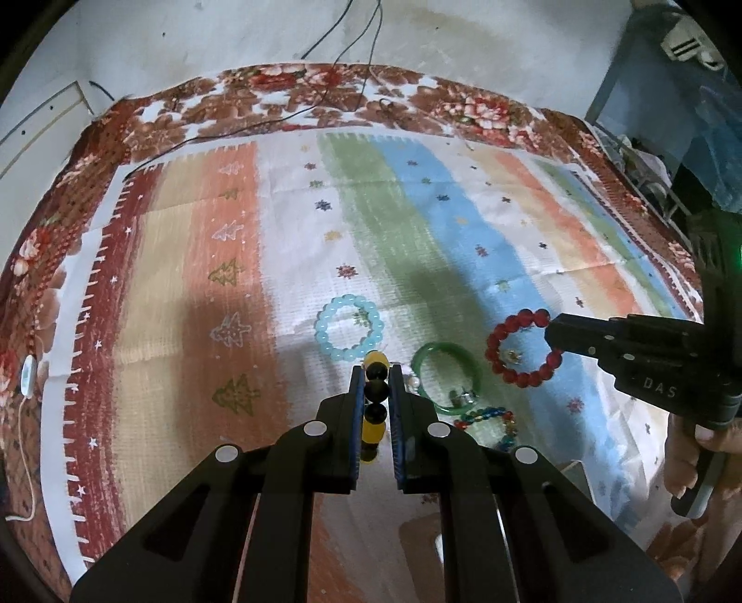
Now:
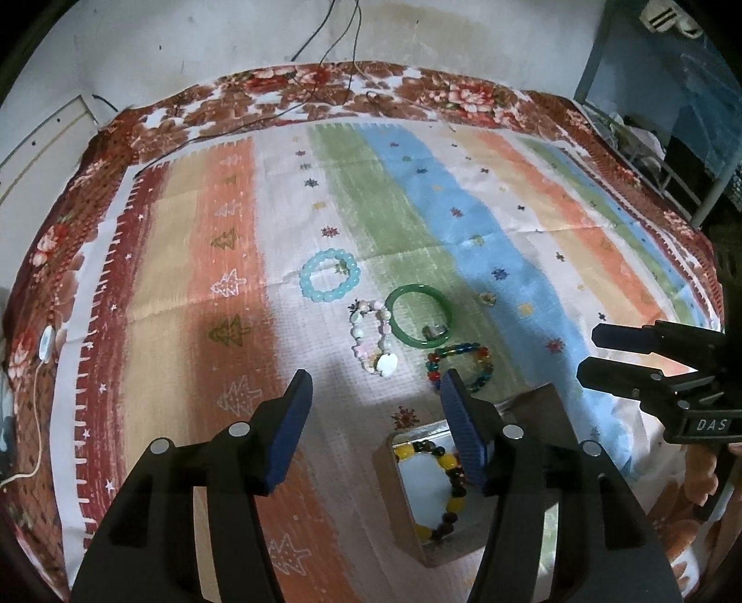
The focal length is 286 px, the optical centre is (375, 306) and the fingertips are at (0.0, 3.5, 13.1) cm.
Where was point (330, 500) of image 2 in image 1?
[360, 576]
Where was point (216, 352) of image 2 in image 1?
[222, 419]
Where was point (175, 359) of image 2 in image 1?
[173, 421]
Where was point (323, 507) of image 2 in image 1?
[352, 582]
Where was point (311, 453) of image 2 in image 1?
[338, 533]
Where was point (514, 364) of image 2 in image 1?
[536, 428]
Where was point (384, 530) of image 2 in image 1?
[411, 597]
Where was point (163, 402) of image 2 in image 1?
[165, 472]
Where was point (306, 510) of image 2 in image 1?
[334, 584]
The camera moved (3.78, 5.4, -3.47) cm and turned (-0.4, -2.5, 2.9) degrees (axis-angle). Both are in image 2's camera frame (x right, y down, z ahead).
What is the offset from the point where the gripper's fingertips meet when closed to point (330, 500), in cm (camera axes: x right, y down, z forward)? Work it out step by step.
In image 1: (360, 576)
Lens distortion: too large to triangulate
Depth ~ 18.1 cm
Right of the camera ~ -3.5 cm
Down from the camera ~ 14.9 cm
From the fingertips = (right, down, depth) - fingertips = (-3.5, 14.9, 18.1) - (0.0, 3.5, 13.1) = (-3.5, 11.4, 5.0) cm
Would the fingertips close on that exact spot? no
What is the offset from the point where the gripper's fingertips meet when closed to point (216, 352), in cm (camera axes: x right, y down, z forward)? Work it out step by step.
In image 1: (222, 419)
Lens distortion: too large to triangulate
Depth ~ 23.9 cm
Right of the camera ~ -15.2 cm
Down from the camera ~ 4.3 cm
From the fingertips = (right, down, depth) - fingertips = (-15.2, 4.3, 23.9) - (0.0, 3.5, 13.1) = (-15.2, 0.8, 10.8) cm
Would the fingertips close on that exact spot? no
